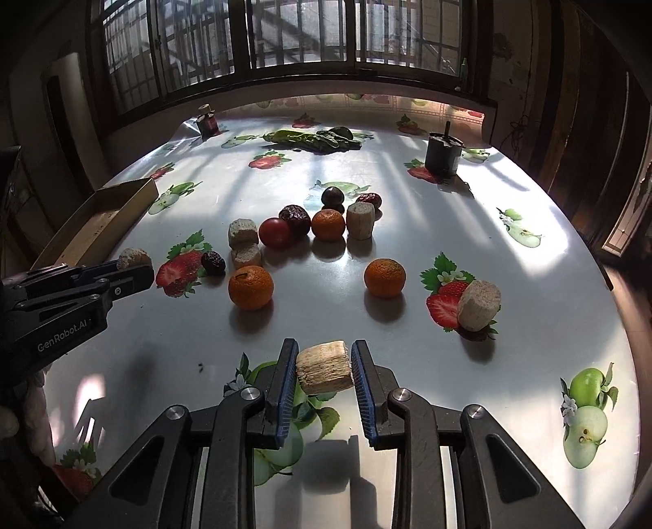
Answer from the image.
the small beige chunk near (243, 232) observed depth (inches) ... 9
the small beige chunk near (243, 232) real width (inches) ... 1
